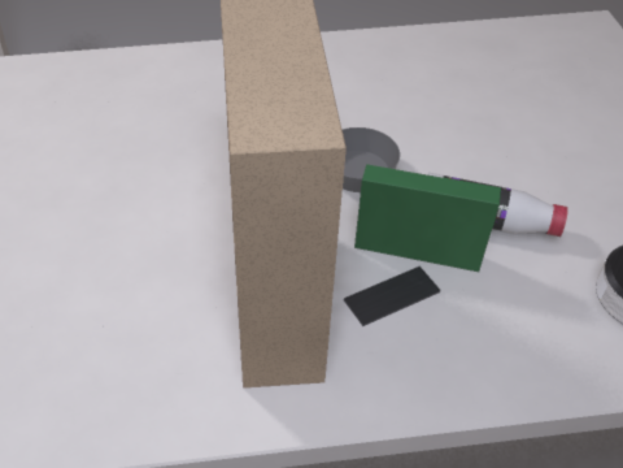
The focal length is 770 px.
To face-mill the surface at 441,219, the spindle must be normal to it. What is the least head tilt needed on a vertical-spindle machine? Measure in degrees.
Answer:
90
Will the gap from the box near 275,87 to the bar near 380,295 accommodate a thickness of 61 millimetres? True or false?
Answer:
False
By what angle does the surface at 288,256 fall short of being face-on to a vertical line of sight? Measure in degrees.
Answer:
90
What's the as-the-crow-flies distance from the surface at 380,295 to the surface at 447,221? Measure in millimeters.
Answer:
89
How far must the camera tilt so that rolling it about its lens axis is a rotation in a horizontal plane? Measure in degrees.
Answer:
43
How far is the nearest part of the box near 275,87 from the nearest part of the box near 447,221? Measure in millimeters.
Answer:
47
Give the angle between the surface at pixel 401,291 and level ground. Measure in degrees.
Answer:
0
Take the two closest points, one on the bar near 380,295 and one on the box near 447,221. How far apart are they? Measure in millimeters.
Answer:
9
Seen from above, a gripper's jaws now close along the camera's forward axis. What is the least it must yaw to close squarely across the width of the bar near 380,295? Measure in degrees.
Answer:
30
